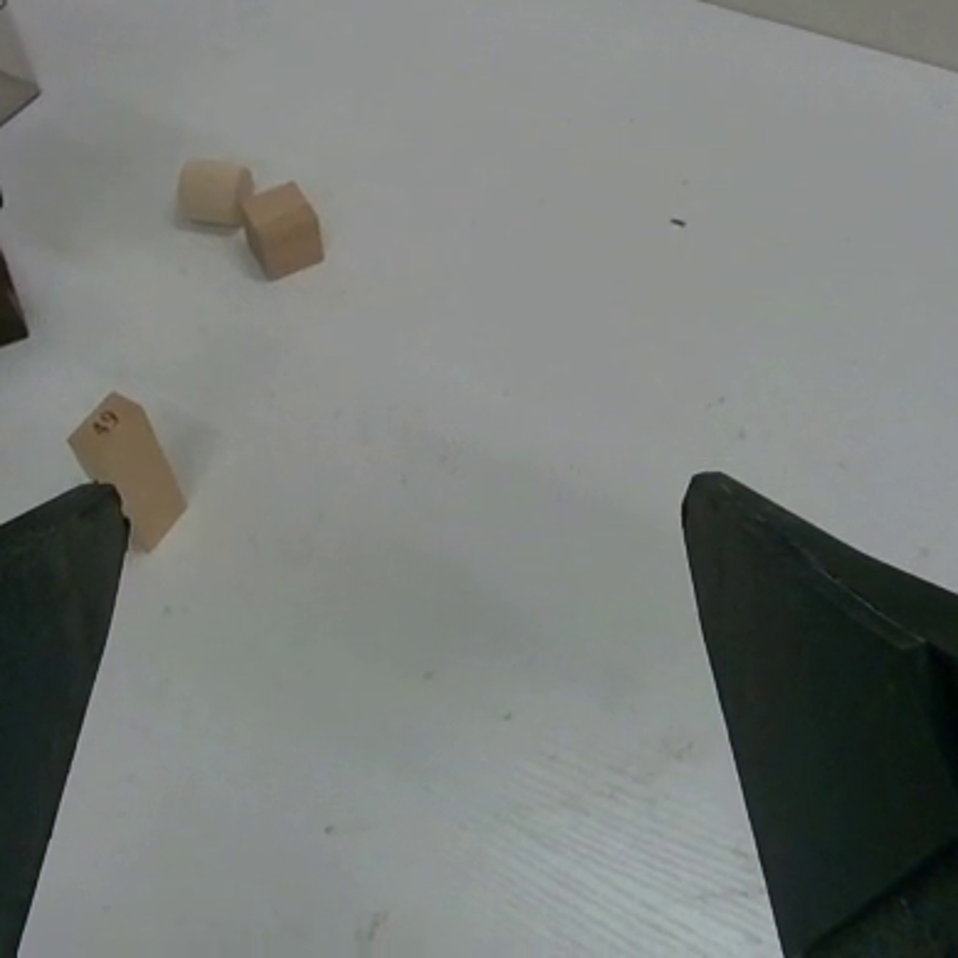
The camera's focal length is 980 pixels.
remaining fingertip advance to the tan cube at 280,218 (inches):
11
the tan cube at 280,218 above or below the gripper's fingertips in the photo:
above
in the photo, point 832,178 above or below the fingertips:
above
